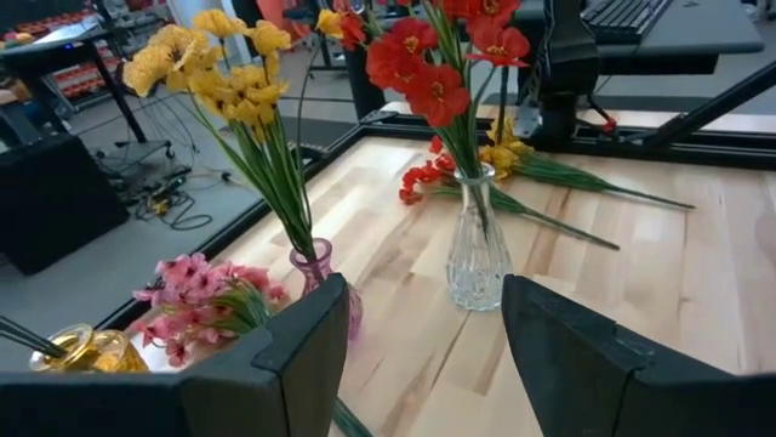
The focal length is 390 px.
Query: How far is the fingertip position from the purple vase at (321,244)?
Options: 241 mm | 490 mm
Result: 241 mm
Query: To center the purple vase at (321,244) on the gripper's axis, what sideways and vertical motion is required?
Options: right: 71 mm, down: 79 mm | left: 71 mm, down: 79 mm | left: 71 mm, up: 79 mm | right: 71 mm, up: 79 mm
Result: left: 71 mm, down: 79 mm
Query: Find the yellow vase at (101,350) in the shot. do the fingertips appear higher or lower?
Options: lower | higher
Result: higher
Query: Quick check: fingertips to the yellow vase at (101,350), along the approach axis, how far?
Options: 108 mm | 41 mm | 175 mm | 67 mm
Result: 175 mm
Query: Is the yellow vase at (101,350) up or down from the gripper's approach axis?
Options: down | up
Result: down
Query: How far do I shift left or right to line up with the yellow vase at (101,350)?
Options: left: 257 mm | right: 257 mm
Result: left: 257 mm
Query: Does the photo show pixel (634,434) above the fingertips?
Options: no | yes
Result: no
